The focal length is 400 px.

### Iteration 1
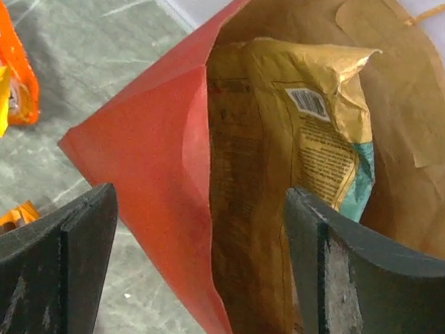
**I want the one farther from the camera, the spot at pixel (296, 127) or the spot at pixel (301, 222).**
spot at pixel (296, 127)

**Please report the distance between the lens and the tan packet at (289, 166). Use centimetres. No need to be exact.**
32

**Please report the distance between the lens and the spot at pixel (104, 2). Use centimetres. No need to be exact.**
44


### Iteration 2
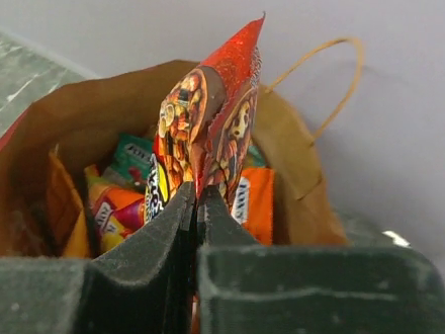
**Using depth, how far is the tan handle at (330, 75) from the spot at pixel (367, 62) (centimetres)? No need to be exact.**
4

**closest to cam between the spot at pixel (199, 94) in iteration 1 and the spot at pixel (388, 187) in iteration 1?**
spot at pixel (199, 94) in iteration 1

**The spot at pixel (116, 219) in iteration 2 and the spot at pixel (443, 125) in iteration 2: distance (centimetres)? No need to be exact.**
34

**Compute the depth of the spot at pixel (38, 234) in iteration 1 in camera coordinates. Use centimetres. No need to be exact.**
9

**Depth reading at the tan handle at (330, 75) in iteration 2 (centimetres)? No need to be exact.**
42

